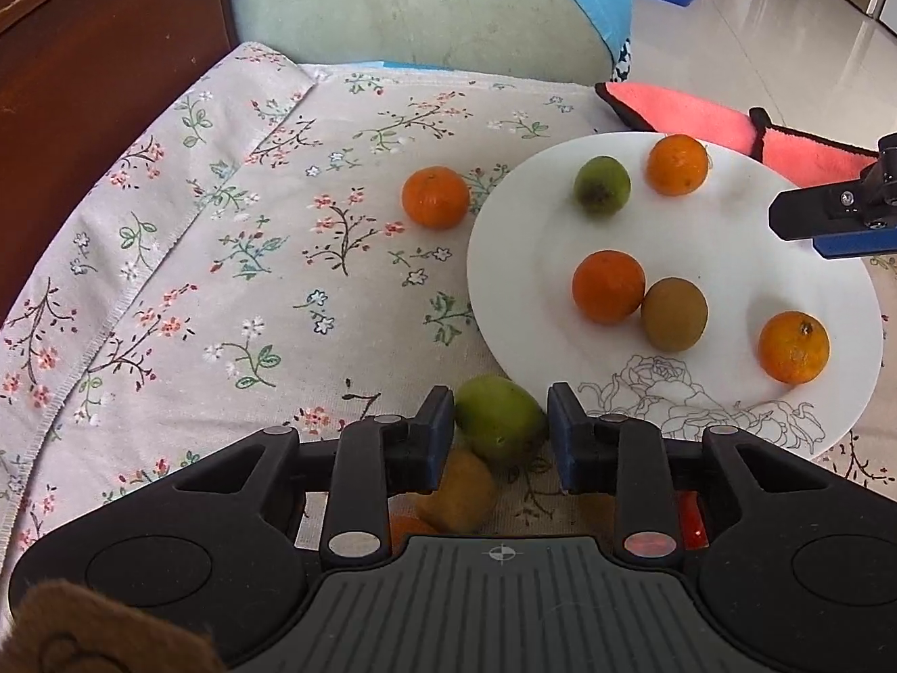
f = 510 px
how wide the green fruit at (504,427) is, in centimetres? Approximately 3.1 centimetres
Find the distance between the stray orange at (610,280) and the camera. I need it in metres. Approximately 0.194 metres
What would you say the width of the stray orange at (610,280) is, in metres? Approximately 0.029 metres
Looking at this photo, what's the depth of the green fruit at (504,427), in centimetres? Approximately 14.0 centimetres
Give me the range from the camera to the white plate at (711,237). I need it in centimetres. Approximately 24.4 centimetres
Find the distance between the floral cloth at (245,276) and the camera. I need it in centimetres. Approximately 21.9 centimetres
